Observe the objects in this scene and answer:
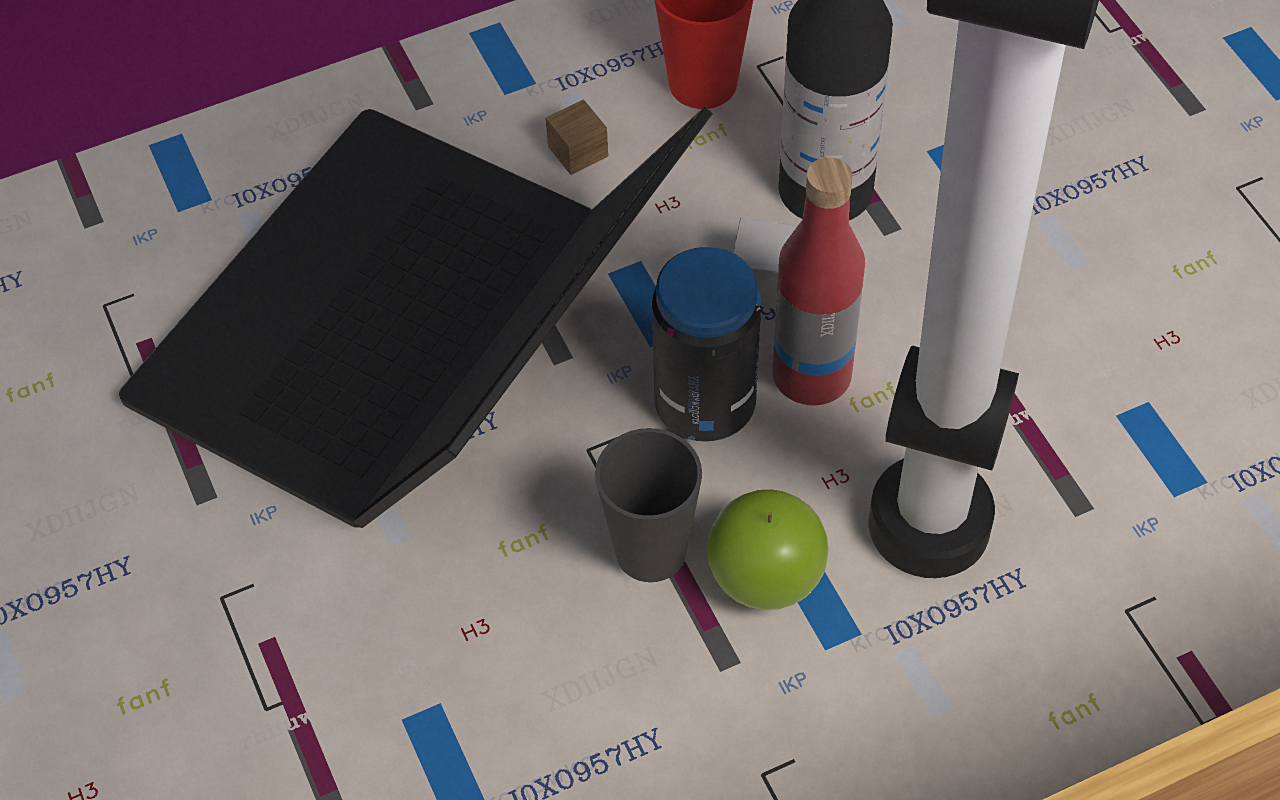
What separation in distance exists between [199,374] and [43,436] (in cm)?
12.3

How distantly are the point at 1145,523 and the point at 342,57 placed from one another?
1.594m

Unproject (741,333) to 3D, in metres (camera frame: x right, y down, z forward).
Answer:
(0.070, -0.046, 1.423)

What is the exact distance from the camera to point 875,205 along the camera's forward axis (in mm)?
1646

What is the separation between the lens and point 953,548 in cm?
143.3

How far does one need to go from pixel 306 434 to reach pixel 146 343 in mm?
162

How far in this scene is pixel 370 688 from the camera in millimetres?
1421

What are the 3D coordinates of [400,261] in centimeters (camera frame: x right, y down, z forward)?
(-18.6, -10.7, 160.8)

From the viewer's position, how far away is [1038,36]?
0.922 m

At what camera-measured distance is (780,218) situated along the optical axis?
164.0 centimetres

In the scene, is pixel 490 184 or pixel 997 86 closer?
pixel 997 86

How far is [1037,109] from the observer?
0.997m

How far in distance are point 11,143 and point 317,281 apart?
1261 millimetres

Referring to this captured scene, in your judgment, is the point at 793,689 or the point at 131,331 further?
the point at 131,331

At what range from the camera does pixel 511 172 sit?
165.8 cm

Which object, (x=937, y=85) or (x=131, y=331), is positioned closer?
(x=131, y=331)

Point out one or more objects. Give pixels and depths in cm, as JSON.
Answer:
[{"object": "jar", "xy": [706, 343], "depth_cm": 141.8}, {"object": "laptop", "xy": [381, 314], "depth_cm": 158.0}]

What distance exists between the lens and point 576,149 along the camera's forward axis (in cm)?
164.8
